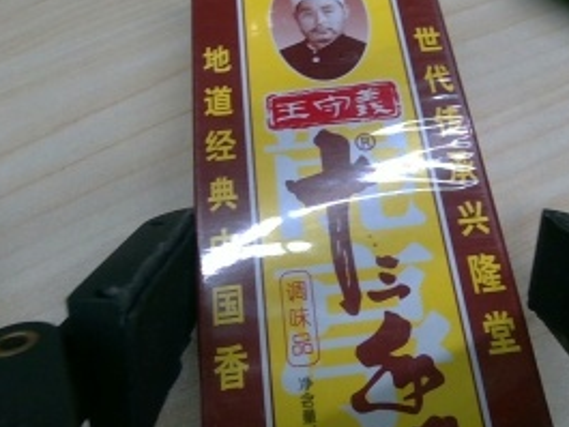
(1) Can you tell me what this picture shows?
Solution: A red and yellow box of Chinese seasoning with a man's portrait on it lies on a pale wood-grain surface between the black fingers of a gripper.
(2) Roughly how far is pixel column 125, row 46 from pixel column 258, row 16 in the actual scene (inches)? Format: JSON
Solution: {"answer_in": 2.0}
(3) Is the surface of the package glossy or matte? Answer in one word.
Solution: Glossy
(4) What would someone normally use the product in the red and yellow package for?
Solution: Flavouring food when cooking
